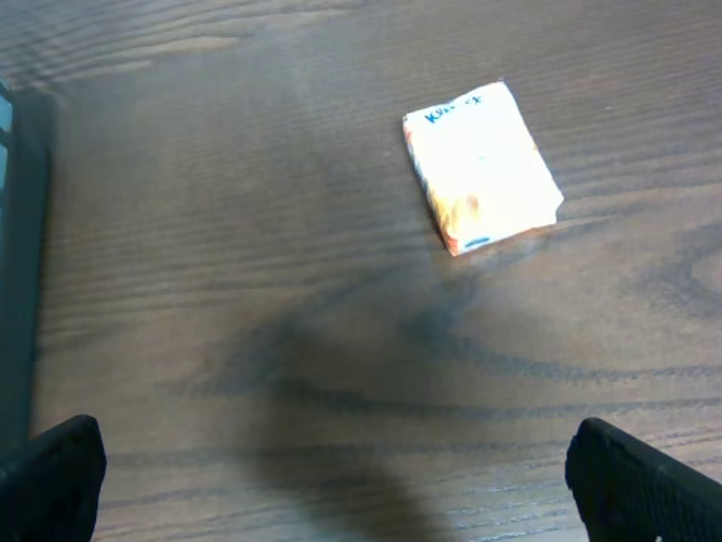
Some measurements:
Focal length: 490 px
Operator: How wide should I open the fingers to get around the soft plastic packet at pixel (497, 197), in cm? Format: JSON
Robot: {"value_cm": 5}
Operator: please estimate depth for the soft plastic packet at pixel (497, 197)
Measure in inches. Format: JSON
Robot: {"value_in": 9}
